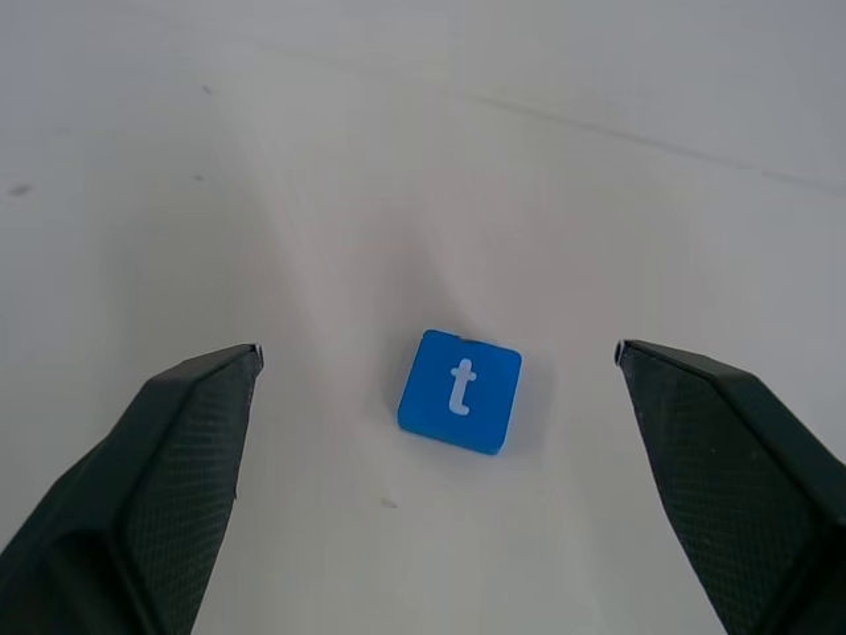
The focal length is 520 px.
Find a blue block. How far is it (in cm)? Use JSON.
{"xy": [459, 393], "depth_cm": 16.1}
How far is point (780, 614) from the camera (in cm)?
6.1
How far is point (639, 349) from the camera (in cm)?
9.5
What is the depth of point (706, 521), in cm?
7.4
